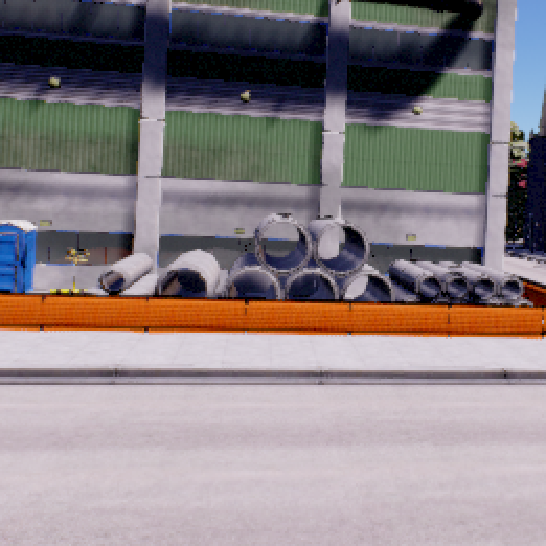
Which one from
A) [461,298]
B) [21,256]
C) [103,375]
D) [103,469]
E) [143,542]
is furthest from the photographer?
[21,256]

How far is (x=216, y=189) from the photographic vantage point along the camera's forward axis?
3050 centimetres

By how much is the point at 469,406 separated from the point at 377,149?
1734 cm

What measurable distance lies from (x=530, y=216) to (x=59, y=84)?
5318cm

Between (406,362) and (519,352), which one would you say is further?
(519,352)

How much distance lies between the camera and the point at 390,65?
98.2 ft

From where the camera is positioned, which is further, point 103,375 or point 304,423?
point 103,375

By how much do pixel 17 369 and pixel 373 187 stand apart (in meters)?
18.1

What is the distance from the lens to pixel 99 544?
31.9ft

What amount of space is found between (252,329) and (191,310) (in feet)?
6.47

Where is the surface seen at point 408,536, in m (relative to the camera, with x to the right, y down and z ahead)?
(1.98, 3.64, 9.72)

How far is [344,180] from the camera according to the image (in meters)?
30.6

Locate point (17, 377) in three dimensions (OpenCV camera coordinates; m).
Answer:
(-5.84, 2.31, 17.34)

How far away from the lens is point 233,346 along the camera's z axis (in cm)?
2011

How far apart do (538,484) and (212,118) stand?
22713mm

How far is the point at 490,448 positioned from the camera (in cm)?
1296

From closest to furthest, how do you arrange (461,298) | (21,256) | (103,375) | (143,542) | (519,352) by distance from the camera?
(143,542)
(103,375)
(519,352)
(461,298)
(21,256)

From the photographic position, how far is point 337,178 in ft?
99.5

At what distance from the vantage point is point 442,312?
21.9 meters

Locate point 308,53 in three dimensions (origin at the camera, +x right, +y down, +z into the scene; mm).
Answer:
(1724, -10205, 29933)

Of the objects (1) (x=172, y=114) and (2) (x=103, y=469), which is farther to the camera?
(1) (x=172, y=114)

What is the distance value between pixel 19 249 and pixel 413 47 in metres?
19.1

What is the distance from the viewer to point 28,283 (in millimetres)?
29785
